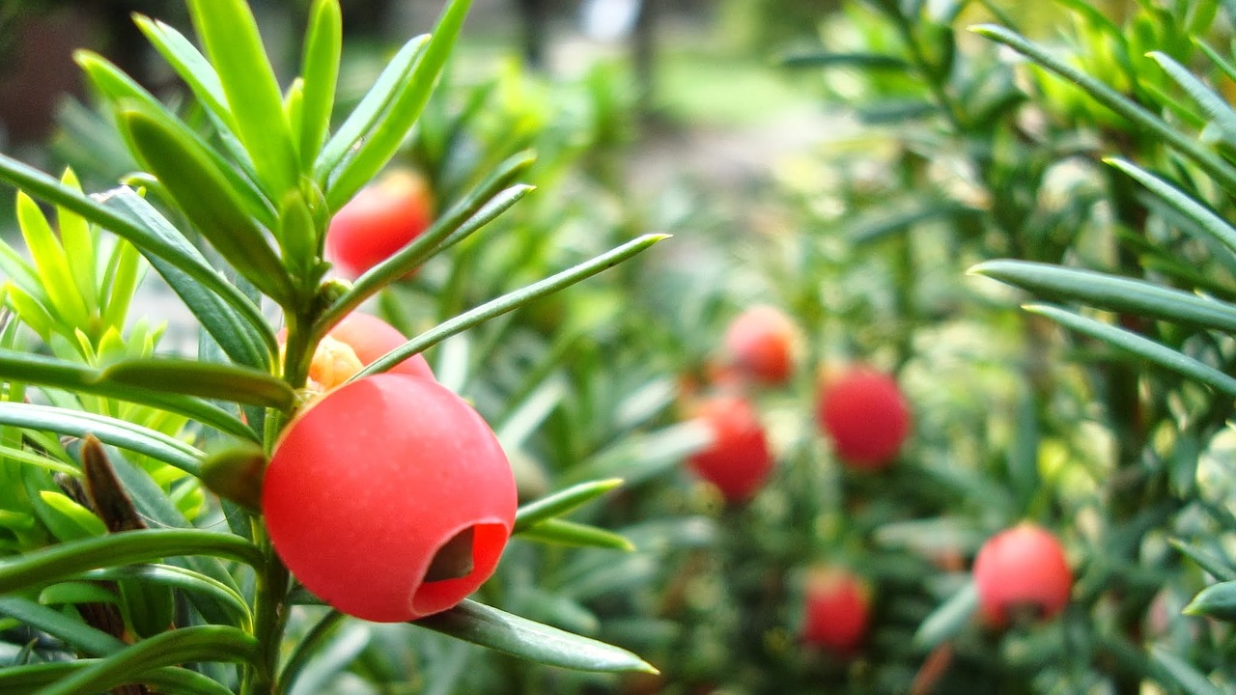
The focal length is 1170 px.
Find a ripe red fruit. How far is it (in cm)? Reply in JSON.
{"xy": [388, 497], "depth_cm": 4.6}
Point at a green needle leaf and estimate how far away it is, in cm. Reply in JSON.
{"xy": [510, 302], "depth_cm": 4.7}
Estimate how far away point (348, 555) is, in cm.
4.7
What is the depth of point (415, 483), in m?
0.047
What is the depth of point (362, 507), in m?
0.046
